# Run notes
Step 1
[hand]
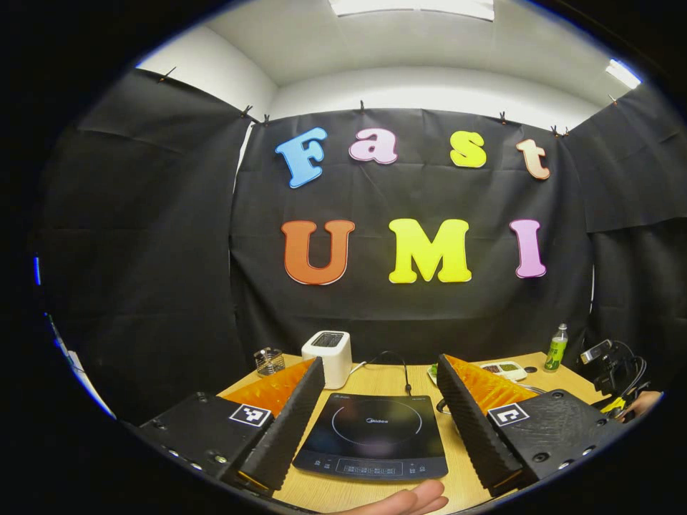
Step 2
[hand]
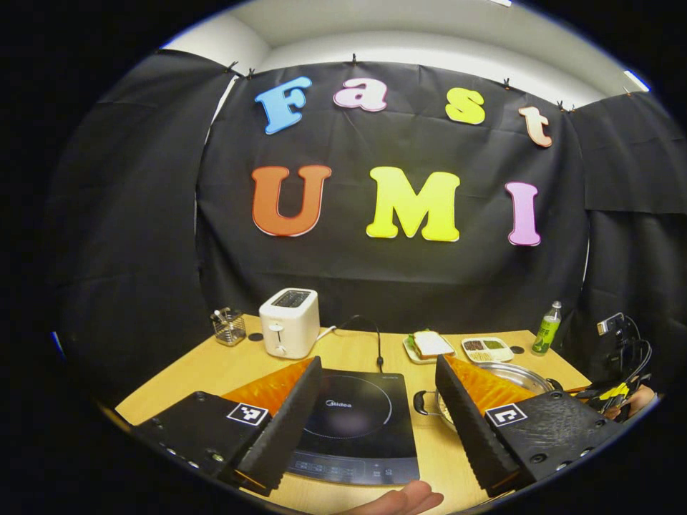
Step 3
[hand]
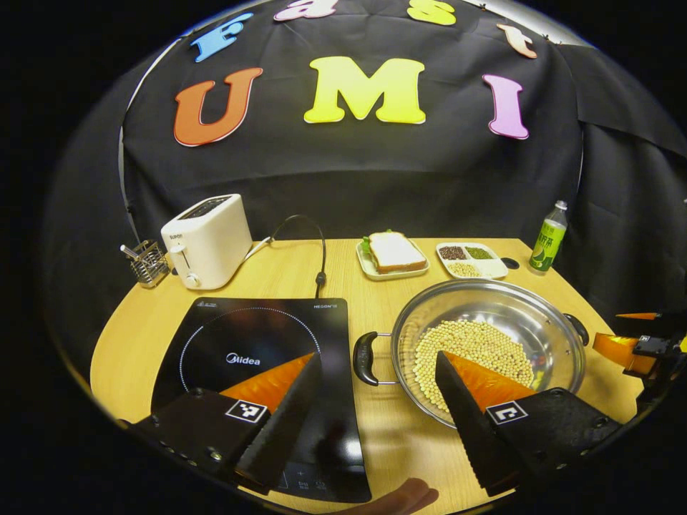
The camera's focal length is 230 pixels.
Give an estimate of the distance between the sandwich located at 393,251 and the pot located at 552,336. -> 36.4 centimetres
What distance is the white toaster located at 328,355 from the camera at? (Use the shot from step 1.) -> 58.6 centimetres
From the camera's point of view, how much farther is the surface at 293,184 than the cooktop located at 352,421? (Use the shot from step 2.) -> 54.4 centimetres
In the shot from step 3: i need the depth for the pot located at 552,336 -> 21.1 centimetres
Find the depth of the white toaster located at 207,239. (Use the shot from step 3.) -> 38.0 centimetres
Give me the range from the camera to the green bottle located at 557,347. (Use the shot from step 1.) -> 43.3 centimetres
